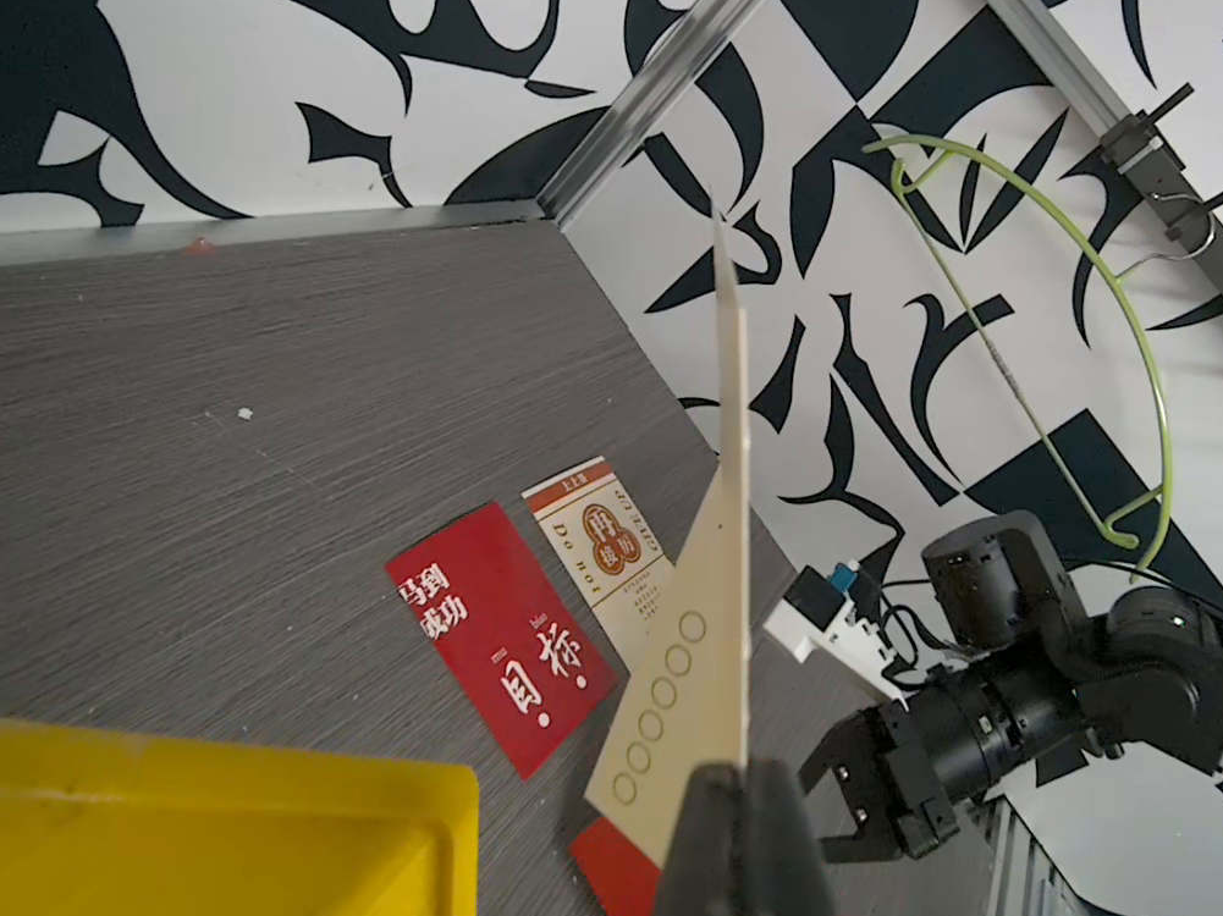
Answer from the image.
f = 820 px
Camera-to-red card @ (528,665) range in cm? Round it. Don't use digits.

Fifty-one centimetres

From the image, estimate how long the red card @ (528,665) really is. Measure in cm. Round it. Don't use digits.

Fourteen centimetres

